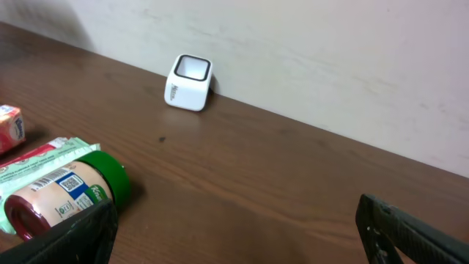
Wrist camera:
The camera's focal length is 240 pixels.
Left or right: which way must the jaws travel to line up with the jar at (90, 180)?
Confirmed: left.
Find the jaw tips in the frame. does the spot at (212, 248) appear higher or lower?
In the frame, the spot at (212, 248) appears lower than the jaw tips.
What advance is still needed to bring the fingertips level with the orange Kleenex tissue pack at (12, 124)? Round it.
Around 19 cm to go.
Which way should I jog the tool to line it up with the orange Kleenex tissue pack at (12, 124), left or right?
Looks like left.
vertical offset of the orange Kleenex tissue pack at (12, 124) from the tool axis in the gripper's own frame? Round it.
It's 4 cm down.
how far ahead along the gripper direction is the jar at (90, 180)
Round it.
I'd say 11 cm.
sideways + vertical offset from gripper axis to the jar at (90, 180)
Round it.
It's 13 cm left and 6 cm down.
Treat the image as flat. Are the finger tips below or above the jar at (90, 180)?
In the image, the finger tips are below the jar at (90, 180).
